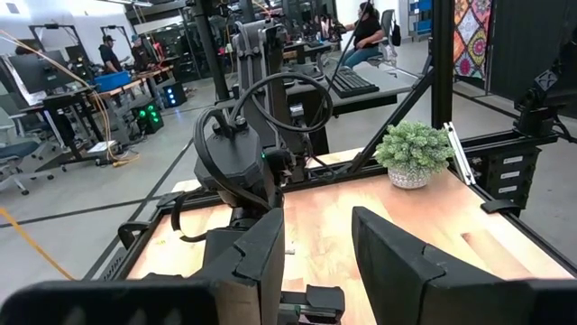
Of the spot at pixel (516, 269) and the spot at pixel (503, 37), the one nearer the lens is the spot at pixel (516, 269).
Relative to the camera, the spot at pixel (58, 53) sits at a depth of 12 feet.
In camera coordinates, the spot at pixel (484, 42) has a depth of 11 feet.
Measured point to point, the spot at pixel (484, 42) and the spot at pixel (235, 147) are 13 feet apart.
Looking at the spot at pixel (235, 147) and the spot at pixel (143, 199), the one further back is the spot at pixel (143, 199).
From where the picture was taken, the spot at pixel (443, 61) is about 2 feet away.
